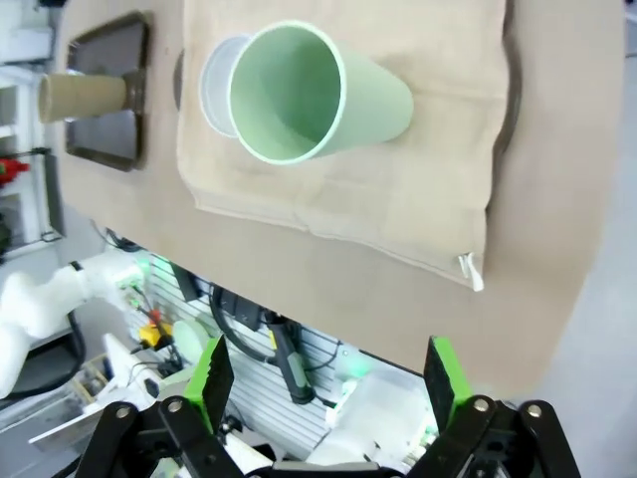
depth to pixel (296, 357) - 66 centimetres
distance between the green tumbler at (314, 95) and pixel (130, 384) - 117 centimetres
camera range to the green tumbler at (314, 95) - 29 centimetres
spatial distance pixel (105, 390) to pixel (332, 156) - 126 centimetres
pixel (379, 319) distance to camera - 41 centimetres
